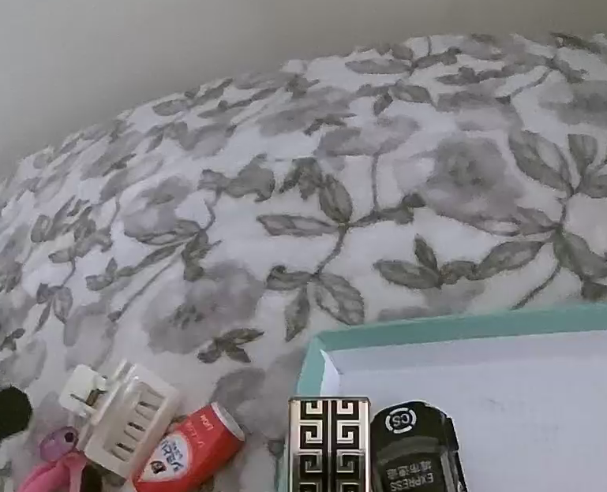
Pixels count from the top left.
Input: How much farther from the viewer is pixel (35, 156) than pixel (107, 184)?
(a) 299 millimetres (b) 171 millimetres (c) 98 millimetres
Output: (b)
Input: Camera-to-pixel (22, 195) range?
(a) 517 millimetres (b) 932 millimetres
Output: (a)
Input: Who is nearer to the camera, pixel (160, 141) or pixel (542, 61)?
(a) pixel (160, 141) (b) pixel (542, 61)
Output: (b)
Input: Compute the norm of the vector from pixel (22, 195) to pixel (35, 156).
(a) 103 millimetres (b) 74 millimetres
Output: (a)
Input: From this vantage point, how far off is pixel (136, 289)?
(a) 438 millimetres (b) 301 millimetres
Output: (b)
